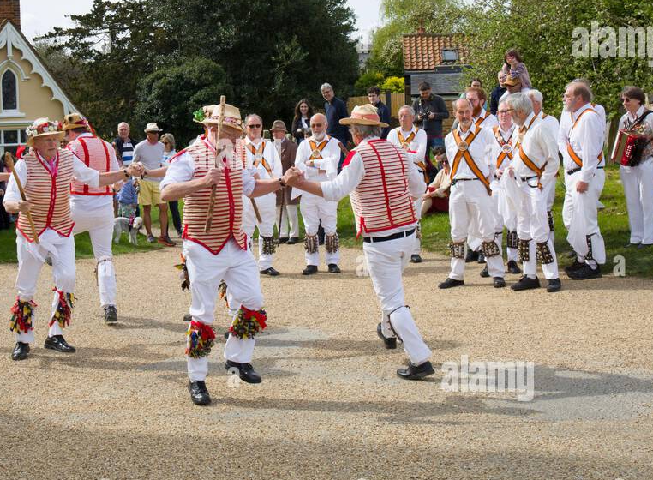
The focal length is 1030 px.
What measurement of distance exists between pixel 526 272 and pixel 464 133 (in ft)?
6.16

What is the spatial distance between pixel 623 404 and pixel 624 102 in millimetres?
7262

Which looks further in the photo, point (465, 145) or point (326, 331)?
point (465, 145)

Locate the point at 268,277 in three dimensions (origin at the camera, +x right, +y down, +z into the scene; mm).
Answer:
(-839, 539, 14881)

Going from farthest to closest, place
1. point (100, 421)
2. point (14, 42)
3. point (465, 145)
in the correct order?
1. point (14, 42)
2. point (465, 145)
3. point (100, 421)

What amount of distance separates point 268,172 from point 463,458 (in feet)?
29.2

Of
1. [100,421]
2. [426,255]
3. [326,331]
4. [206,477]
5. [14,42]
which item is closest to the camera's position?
[206,477]

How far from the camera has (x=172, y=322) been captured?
11.4m

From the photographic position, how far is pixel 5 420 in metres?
7.40

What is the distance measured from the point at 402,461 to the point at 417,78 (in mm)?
49634

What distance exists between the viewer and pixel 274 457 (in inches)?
254

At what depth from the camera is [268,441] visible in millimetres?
6795

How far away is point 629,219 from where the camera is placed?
48.6 ft

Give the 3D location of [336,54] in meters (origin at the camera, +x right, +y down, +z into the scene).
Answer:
(0.39, -7.27, 40.17)

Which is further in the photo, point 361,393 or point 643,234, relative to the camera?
point 643,234

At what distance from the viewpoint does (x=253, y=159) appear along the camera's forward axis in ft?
48.3

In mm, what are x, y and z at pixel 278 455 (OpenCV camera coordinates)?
(-306, 1346, 6485)

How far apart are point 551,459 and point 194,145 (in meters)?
3.73

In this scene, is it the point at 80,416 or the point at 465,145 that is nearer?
the point at 80,416

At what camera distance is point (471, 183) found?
43.0 ft

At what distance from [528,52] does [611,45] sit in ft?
7.55

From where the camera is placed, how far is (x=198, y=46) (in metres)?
39.3

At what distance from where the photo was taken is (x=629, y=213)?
14630mm
